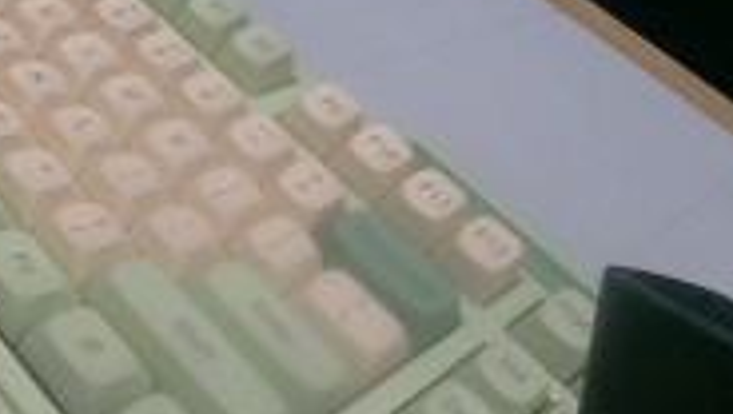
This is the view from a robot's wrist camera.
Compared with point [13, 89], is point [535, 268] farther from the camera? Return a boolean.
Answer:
True
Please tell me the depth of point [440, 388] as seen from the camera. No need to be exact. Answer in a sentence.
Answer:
In camera coordinates, point [440, 388] has a depth of 19 cm.
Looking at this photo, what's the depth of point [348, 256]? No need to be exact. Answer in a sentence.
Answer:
The depth at point [348, 256] is 20 cm.
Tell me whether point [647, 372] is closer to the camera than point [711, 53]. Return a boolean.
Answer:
True
